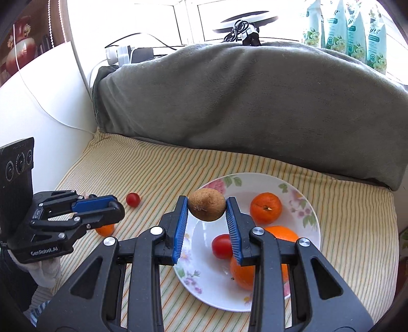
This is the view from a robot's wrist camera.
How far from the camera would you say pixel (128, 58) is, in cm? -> ~29.3 cm
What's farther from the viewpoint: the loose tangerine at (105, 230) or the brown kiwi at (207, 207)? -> the loose tangerine
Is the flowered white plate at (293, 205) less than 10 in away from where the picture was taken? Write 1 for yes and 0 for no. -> 1
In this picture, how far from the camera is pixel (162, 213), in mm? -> ~229 mm
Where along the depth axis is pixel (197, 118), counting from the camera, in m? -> ~0.257 m
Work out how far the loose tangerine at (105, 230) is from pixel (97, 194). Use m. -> ~0.120 m
